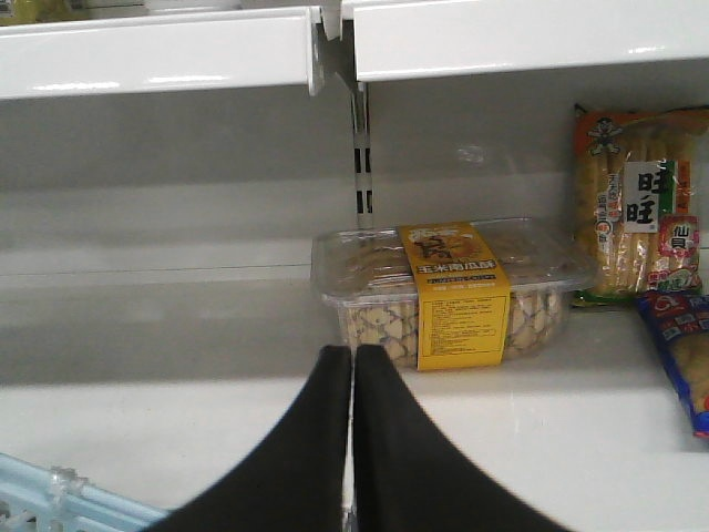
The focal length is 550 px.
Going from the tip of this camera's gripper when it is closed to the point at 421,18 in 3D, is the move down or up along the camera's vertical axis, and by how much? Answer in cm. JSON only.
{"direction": "up", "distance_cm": 12.0}

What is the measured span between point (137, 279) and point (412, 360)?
1.250 ft

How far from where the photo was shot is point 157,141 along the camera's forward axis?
1.988 feet

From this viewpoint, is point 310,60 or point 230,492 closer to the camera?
point 230,492

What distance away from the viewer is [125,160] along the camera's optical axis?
617 mm

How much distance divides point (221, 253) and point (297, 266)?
0.310ft

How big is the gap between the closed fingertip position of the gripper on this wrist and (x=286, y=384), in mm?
368

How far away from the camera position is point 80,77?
25.2 cm

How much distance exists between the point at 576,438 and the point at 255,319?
1.075 feet

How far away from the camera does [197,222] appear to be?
2.116ft

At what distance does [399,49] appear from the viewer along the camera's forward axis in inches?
8.42

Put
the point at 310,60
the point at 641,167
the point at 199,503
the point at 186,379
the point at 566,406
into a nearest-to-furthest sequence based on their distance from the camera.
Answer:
the point at 199,503 < the point at 310,60 < the point at 566,406 < the point at 186,379 < the point at 641,167

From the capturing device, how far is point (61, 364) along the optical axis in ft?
1.725

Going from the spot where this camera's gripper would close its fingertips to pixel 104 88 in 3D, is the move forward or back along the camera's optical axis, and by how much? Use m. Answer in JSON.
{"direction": "forward", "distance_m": 0.132}

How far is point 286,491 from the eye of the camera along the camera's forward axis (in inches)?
2.54

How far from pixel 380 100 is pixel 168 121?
9.17 inches

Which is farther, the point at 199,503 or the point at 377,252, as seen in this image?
the point at 377,252

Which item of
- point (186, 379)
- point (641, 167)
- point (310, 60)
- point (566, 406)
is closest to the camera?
point (310, 60)

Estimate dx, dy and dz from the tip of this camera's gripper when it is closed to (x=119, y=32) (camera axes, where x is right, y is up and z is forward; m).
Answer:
(-0.108, 0.129, 0.127)

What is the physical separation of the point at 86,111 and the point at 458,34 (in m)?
0.514

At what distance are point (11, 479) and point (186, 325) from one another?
313 mm

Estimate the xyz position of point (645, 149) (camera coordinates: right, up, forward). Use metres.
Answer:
(0.283, 0.099, 0.534)

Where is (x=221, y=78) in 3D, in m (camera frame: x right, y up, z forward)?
(-0.062, 0.079, 0.248)

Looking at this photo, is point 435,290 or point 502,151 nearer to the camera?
point 435,290

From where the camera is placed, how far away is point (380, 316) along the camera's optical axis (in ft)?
1.505

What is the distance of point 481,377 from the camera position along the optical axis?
1.529 feet

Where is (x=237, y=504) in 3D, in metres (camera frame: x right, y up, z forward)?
(-0.013, -0.029, 0.061)
